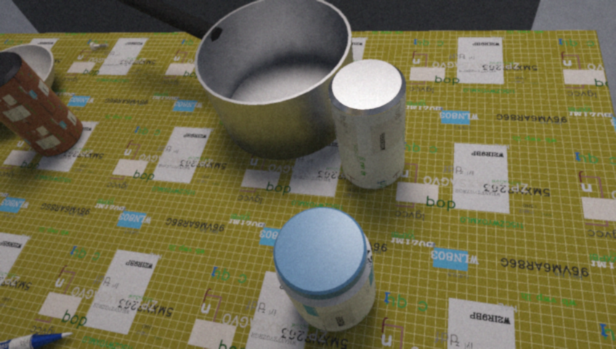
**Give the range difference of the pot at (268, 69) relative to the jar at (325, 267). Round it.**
26 centimeters.

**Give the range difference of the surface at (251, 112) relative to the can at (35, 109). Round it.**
-8 centimeters.

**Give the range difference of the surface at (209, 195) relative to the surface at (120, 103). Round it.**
-11 centimeters.

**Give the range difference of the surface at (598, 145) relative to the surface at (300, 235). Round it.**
11 centimeters.

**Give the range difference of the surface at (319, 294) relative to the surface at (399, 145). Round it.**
-10 centimeters.

